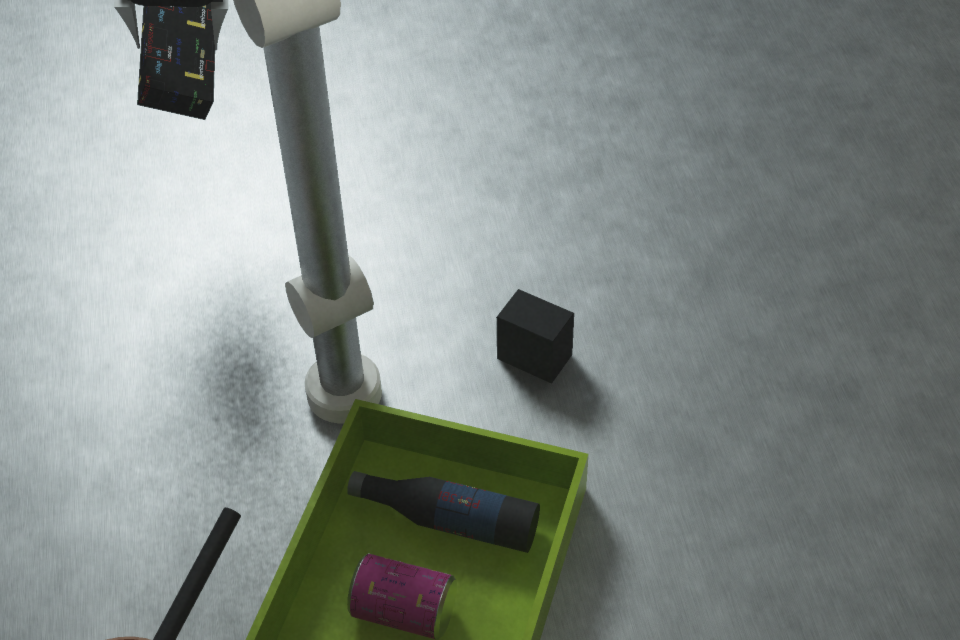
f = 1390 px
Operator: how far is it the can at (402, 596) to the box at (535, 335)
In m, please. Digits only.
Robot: 0.40
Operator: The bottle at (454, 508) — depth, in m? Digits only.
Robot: 1.64
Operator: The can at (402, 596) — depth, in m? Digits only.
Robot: 1.55
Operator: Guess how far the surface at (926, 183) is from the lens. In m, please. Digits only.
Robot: 2.07
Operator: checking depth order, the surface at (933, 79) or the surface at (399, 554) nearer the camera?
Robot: surface at (399, 554)
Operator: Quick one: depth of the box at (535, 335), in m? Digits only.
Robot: 1.78
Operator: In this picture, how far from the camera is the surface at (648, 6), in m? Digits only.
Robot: 2.36
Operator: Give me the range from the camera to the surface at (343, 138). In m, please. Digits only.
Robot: 2.16
